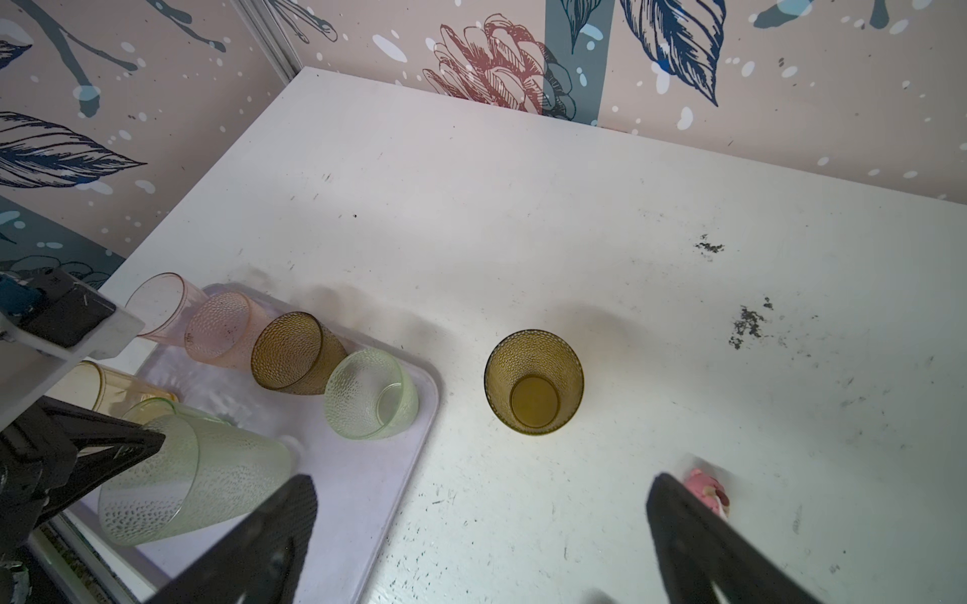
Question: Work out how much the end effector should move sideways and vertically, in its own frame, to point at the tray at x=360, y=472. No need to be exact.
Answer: It's 12 cm left and 22 cm down in the gripper's frame.

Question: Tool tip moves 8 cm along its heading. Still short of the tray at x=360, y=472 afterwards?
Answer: yes

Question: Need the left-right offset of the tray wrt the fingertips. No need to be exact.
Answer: Just about 12 cm left.

